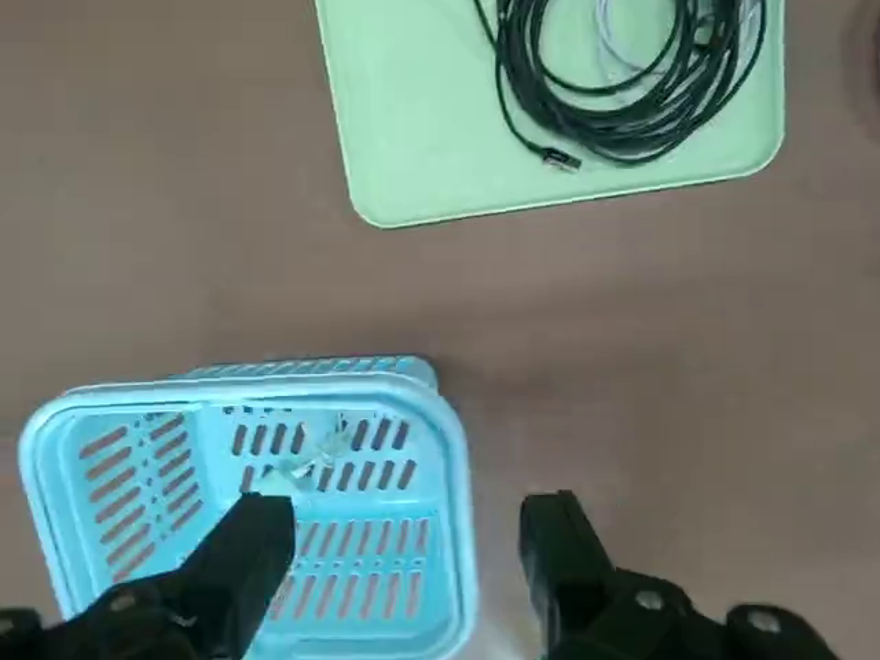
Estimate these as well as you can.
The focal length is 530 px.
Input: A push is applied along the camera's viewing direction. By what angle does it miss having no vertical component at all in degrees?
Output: 76 degrees
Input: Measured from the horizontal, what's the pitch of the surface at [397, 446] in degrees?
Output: 3 degrees
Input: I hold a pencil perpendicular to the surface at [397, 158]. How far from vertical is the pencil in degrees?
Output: 0 degrees
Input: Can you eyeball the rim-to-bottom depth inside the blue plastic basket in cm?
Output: 17.6 centimeters
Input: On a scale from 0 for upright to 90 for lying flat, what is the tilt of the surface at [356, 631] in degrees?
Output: 3 degrees
